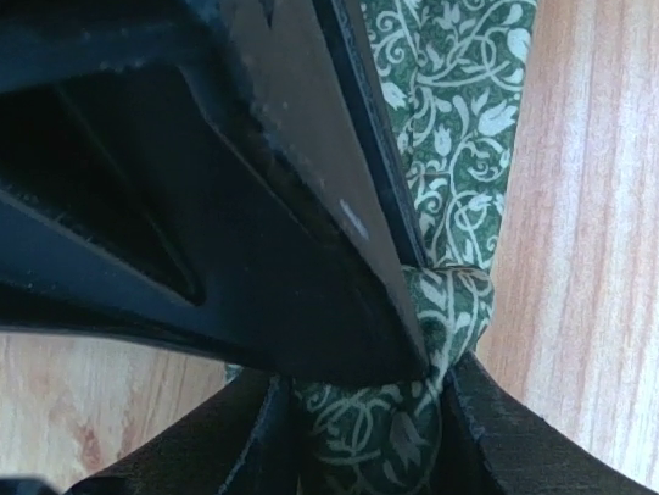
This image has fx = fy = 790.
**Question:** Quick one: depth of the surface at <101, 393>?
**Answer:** Looks like 16.2 centimetres.

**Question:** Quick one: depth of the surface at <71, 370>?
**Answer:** Looks like 16.2 centimetres.

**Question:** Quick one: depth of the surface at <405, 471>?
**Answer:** Looks like 12.3 centimetres.

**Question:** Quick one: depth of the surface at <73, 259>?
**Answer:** Looks like 7.8 centimetres.

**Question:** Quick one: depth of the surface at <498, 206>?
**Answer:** Looks like 14.0 centimetres.

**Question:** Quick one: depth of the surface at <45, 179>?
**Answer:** Looks like 6.8 centimetres.

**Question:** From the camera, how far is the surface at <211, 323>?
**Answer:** Estimated at 9.4 centimetres.

